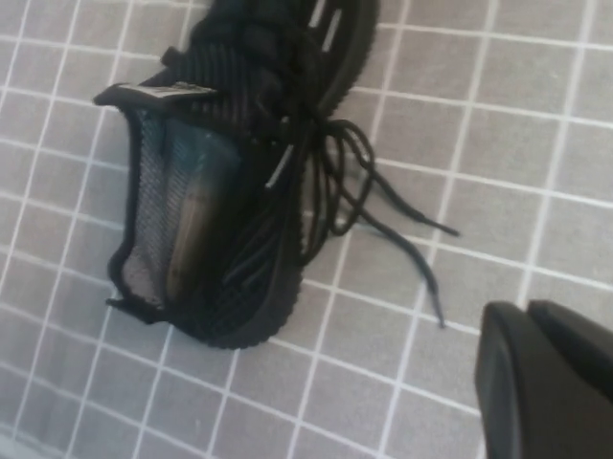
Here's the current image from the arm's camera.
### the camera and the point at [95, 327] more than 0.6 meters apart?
no

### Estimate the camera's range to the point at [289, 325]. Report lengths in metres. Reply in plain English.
I'd estimate 0.337 meters.

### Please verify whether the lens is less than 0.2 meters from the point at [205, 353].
no

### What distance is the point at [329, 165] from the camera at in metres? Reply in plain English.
The camera is 0.334 meters from the point at [329, 165].

